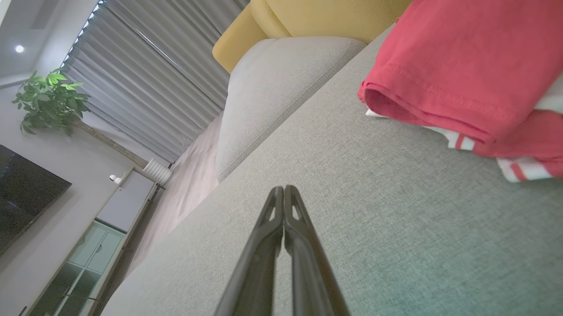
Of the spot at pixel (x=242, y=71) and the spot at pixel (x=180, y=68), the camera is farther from the spot at pixel (x=180, y=68).
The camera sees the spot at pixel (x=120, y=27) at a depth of 2.8m.
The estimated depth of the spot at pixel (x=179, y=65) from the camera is 3.1m.
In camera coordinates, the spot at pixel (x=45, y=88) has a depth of 2.3m.
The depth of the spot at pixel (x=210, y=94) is 3.4m.
